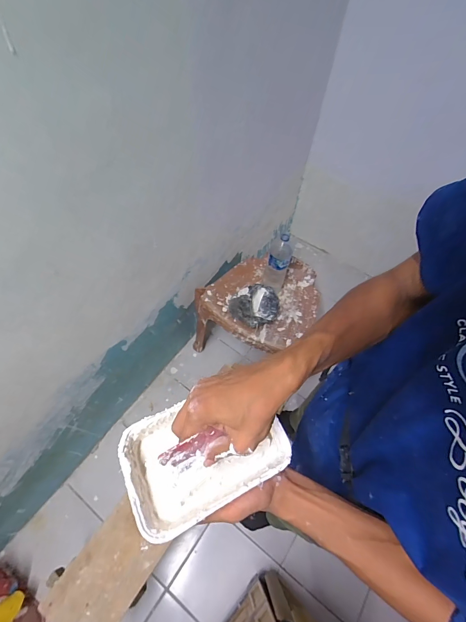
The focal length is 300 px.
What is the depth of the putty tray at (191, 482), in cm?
34.7
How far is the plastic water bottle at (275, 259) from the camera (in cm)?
120.2
